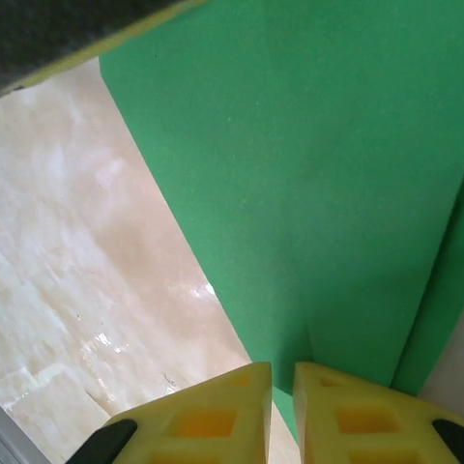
[request] The paper at (323,174) sideways from the fingers: how far, in cm?
[reply] Probably 0.7 cm right.
[request] Give me the depth of the paper at (323,174). Measure in cm.
[reply] 7.2 cm, roughly.
